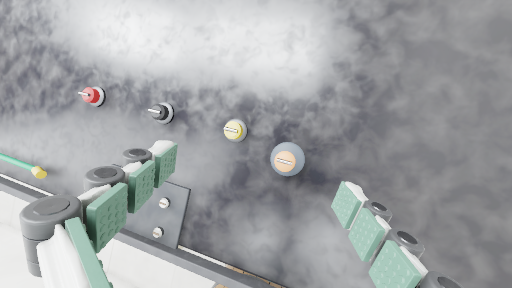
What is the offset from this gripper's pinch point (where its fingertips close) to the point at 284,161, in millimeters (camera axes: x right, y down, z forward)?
(46, 7, 200)

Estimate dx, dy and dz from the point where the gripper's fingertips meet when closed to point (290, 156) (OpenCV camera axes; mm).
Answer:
(57, -2, 202)

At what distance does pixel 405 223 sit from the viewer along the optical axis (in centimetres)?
37.3

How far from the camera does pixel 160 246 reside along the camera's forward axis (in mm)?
463

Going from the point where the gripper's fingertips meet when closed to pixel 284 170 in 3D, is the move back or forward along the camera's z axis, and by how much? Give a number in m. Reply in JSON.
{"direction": "forward", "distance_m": 0.205}

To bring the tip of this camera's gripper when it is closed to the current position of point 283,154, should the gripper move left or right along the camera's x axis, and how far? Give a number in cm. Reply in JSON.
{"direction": "right", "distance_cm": 4.5}

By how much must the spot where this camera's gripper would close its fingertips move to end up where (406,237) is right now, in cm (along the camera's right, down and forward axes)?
(7.1, 2.2, -4.8)

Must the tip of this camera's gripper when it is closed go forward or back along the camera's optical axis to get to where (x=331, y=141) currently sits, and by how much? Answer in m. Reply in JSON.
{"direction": "forward", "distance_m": 0.253}

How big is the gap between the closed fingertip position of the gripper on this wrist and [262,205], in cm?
30.2

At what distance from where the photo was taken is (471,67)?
1.152 ft

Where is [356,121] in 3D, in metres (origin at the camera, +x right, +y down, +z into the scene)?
(0.189, -0.042, 0.391)

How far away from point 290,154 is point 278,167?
0.030 m

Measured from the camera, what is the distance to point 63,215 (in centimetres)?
6.6

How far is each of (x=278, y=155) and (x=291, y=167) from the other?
3.0cm

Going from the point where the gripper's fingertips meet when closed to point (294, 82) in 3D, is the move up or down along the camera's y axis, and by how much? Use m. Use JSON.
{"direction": "up", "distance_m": 0.146}

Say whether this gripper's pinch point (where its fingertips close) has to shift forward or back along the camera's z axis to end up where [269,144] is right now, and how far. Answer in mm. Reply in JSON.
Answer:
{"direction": "forward", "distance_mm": 280}

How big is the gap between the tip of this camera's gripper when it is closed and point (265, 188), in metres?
0.291

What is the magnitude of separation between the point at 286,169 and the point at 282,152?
30 millimetres

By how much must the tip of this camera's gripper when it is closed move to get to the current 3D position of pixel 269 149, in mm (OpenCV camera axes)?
(26, -11, 280)

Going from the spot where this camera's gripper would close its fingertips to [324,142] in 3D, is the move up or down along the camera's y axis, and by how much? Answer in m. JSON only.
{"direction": "up", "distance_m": 0.026}
